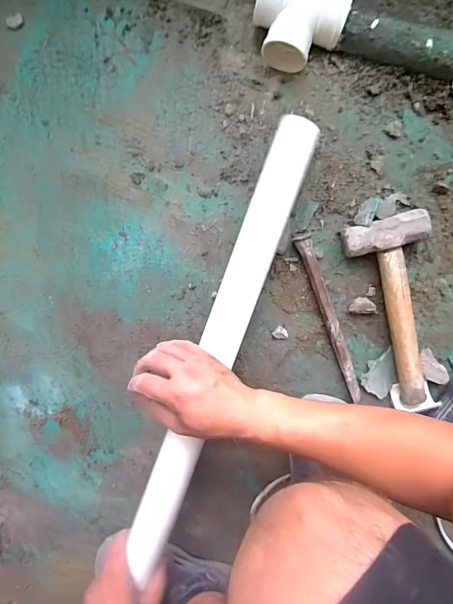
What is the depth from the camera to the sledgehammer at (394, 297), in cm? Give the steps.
Edge pixels: (404, 212), (404, 410)
Real span across the line of sight ≈ 26.3 cm
Apparent span = 410 − 212 = 198 px
Focal length ≈ 380 px
Distance from the camera = focal length × real span ÷ apparent span = 380 × 26.3 ÷ 198 = 50.5 cm
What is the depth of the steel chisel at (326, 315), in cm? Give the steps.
Edge pixels: (299, 232), (355, 403)
Real span across the line of sight ≈ 24.7 cm
Apparent span = √((355 − 299)² + (403 − 232)²) = 180 px
Distance from the camera = focal length × real span ÷ apparent span = 380 × 24.7 ÷ 180 = 52.1 cm
